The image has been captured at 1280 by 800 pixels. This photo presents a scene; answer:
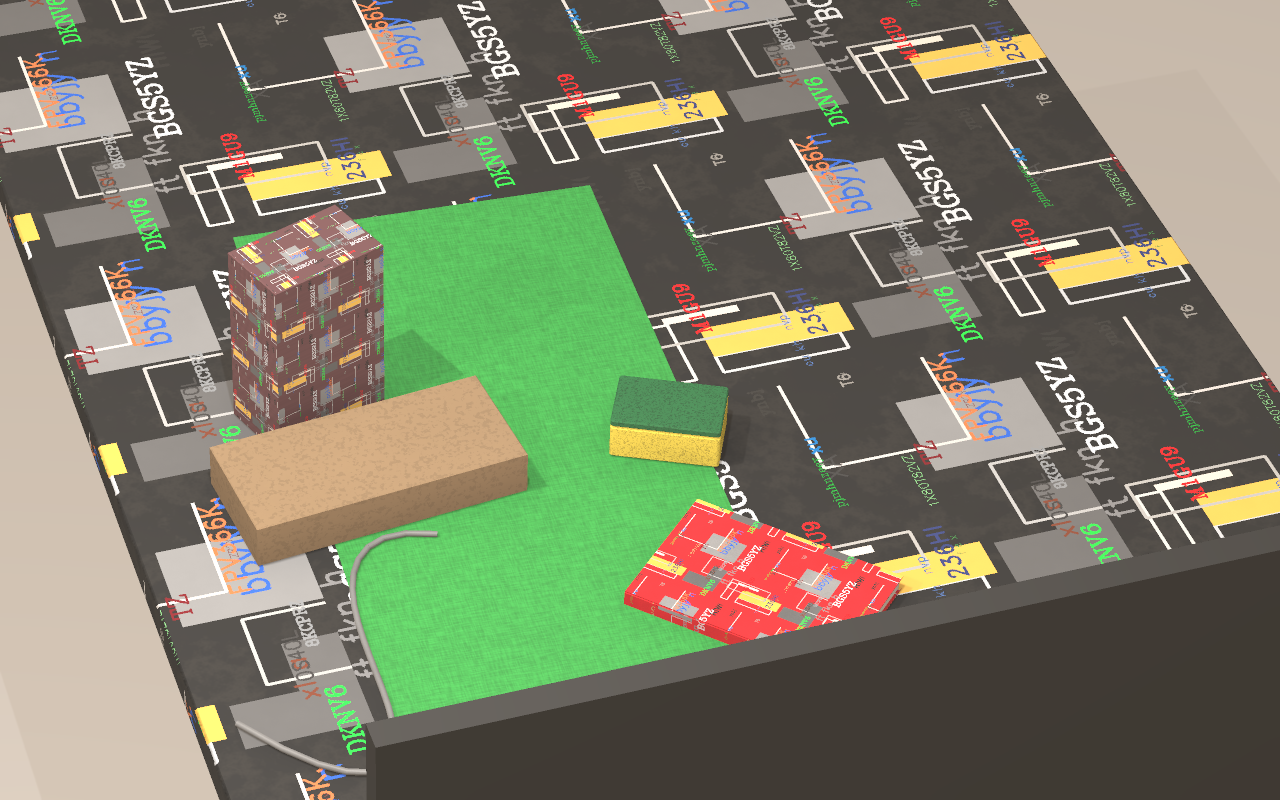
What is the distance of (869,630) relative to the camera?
2.444m

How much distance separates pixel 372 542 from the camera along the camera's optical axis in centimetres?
315.6

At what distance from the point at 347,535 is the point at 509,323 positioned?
0.286 meters

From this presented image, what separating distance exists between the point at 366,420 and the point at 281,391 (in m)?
0.070

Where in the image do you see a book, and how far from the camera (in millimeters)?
[753,579], 3128 millimeters

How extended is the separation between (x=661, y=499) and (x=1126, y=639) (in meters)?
0.751

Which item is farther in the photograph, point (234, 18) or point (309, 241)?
point (234, 18)

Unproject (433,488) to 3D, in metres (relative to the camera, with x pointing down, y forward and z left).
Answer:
(0.067, 3.167, 0.155)

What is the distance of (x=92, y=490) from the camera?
166.08 inches

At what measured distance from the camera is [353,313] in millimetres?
3197

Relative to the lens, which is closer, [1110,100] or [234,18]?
[234,18]

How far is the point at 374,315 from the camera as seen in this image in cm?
321.4

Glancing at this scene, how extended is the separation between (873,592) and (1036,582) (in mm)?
645

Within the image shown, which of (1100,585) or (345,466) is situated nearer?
(1100,585)

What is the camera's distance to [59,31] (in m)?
3.643

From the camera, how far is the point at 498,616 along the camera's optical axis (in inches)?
122.31

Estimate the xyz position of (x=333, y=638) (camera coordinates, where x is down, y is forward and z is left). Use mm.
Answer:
(175, 3084, 225)

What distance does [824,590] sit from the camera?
312.2 centimetres
